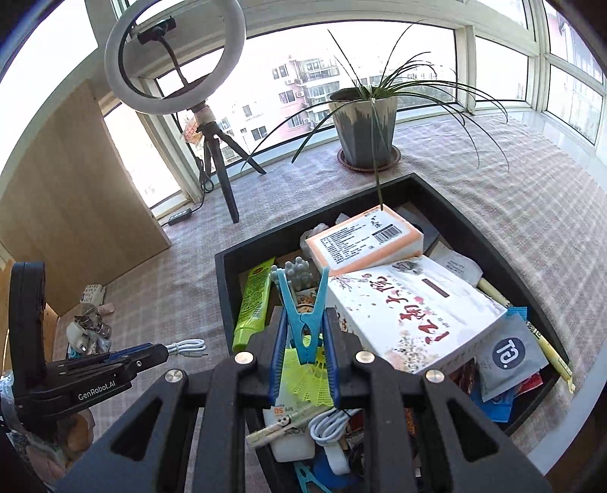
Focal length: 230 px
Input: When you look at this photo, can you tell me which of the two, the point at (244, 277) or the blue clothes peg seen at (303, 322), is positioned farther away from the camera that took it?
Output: In this photo, of the point at (244, 277) and the blue clothes peg seen at (303, 322), the more distant one is the point at (244, 277).
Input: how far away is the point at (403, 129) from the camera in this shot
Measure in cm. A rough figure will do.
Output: The camera is separated from the point at (403, 129) by 51 centimeters.
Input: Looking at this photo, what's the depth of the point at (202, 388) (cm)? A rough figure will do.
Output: In this image, the depth of the point at (202, 388) is roughly 7 centimeters.
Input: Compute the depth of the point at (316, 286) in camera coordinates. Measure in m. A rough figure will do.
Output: The point at (316, 286) is at a depth of 0.28 meters.
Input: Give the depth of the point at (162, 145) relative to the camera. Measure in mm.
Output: From the viewpoint of this photo, the point at (162, 145) is 371 millimeters away.
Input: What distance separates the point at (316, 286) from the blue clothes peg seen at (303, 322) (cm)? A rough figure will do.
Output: Going straight from the point at (316, 286) to the blue clothes peg seen at (303, 322) covers 16 centimeters.
